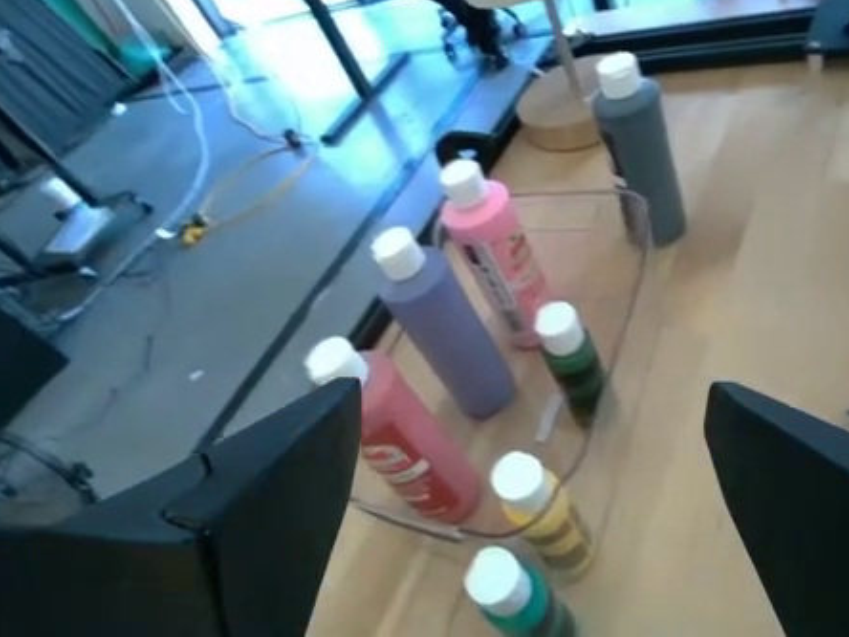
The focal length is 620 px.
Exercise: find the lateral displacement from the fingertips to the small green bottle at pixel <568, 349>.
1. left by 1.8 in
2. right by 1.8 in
2. right by 1.8 in
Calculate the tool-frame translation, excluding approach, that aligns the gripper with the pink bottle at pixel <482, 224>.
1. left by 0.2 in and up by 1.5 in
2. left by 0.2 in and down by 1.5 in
2. left by 0.2 in and down by 1.5 in
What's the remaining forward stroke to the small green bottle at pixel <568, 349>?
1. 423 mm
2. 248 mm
2. 248 mm
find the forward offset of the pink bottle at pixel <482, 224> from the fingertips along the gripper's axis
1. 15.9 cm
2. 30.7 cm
2. 30.7 cm
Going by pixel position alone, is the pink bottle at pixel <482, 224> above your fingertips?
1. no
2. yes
2. yes
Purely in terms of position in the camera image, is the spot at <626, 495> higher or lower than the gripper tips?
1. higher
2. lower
2. lower
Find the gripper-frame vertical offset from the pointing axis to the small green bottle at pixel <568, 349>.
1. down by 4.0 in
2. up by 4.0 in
1. down by 4.0 in
